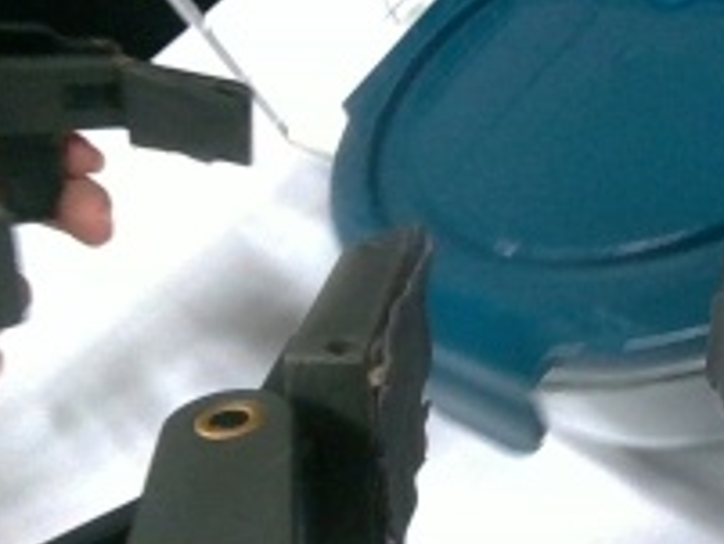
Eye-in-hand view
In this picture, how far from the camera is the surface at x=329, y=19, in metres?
0.445 metres

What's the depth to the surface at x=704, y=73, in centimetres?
16.7 centimetres

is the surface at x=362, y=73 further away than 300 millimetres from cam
yep

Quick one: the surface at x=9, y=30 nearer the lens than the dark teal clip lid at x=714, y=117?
nope

